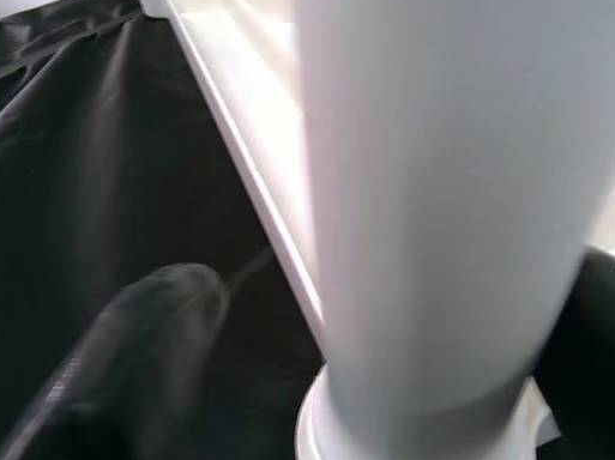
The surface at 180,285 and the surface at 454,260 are 44 mm apart.
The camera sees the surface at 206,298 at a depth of 83 mm.
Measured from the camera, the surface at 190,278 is 84 mm away.
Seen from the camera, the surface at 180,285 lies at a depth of 80 mm.
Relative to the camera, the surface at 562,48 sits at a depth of 48 mm.
